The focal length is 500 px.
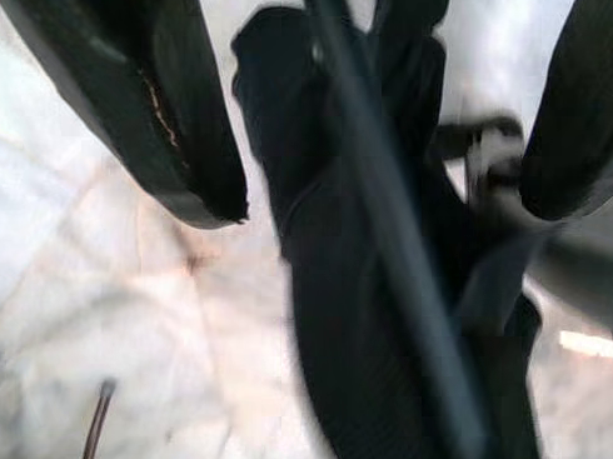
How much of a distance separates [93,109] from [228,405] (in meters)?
1.10

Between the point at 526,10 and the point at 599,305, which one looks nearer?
the point at 599,305

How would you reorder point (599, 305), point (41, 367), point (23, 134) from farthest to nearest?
point (41, 367)
point (23, 134)
point (599, 305)

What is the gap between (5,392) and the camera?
1075 millimetres

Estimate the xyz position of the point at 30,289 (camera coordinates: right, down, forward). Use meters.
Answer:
(-0.519, 0.115, 0.974)

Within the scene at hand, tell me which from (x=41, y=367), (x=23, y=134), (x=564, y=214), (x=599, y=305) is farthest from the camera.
(x=41, y=367)

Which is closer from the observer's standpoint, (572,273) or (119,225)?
(572,273)

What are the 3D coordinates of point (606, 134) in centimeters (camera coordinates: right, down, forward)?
(4.3, -1.4, 7.0)

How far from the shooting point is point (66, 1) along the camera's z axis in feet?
0.23

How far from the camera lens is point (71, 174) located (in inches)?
34.72

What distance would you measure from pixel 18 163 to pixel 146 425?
23.89 inches

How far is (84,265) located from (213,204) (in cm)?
94.9

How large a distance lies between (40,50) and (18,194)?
94.8 cm

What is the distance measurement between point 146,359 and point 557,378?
844 millimetres

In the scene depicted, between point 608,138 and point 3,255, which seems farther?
point 3,255

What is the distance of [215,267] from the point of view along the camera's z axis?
93.8 cm

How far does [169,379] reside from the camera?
1053 mm

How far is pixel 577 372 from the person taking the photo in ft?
3.17

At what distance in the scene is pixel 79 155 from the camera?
2.847 feet

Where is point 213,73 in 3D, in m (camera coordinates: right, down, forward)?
(-0.013, -0.023, 0.076)

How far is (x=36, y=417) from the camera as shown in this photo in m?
1.10

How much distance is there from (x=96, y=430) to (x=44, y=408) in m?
0.15

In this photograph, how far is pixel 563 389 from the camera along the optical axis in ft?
3.23
